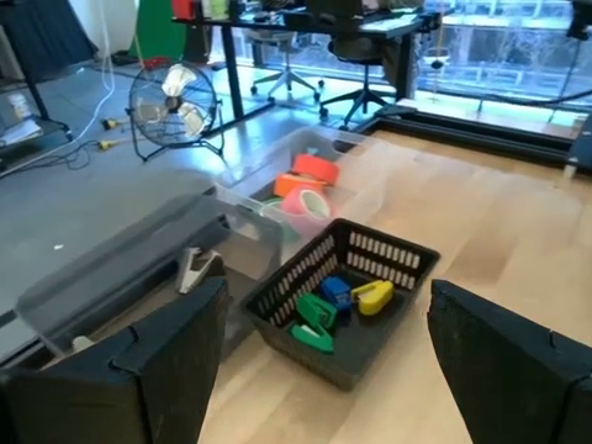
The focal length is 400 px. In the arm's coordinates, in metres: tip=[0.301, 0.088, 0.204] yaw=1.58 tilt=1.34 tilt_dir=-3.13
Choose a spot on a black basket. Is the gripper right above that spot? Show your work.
Black basket: at (341, 296)
Spot straight below the gripper: below the image
Gap right in the image ≈ 0.035 m
Gap up in the image ≈ 0.200 m
Image right, in the arm's axes = (cos(yaw), sin(yaw)) = (cos(1.58), sin(1.58)) = (-0.009, 1.000)
Image up, in the arm's axes = (-sin(yaw), cos(yaw)) = (-1.000, -0.009)
Move = gap right × image right + gap up × image up = 0.035 × (-0.009, 1.000) + 0.200 × (-1.000, -0.009) = (-0.200, 0.033) m
Target = tip + move = (0.301, 0.088) + (-0.200, 0.033) = (0.101, 0.121) m
Distance to move = √((-0.200)² + 0.033²) = 0.203 m
Lined up (within 0.02 m)? 0.203 ≥ 0.02, so no
